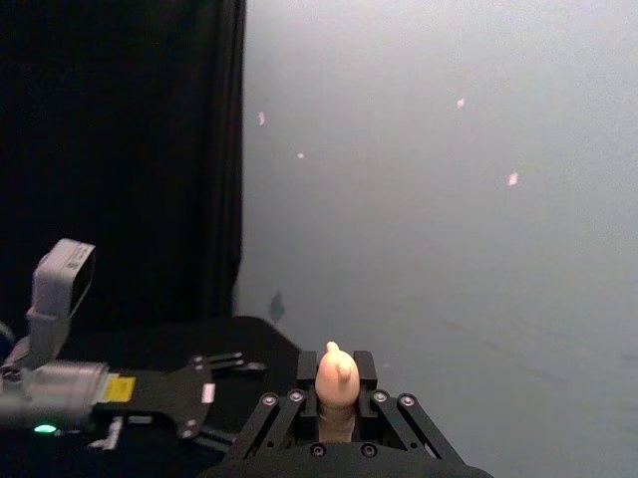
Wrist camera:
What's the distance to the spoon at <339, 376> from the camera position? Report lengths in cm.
13.5cm
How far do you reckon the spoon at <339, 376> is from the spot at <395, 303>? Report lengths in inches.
17.1in
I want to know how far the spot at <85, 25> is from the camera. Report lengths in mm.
763mm
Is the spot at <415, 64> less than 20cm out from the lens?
no
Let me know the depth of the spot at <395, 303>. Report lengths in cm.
55.4cm
